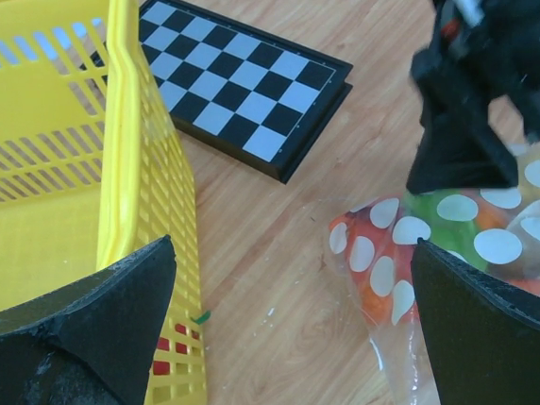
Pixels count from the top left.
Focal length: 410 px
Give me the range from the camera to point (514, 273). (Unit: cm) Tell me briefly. Along the camera's viewing axis, point (514, 273) is 26.0 cm out.
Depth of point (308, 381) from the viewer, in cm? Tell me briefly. In camera coordinates, point (308, 381) has a depth of 37.0 cm.
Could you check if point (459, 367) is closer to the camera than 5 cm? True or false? False.
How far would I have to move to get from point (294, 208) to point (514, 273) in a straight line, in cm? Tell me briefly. Between point (294, 208) and point (514, 273), the distance is 23.3 cm.
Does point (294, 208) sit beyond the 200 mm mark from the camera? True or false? True.
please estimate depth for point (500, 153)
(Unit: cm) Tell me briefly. Point (500, 153) sits 23.3 cm from the camera.
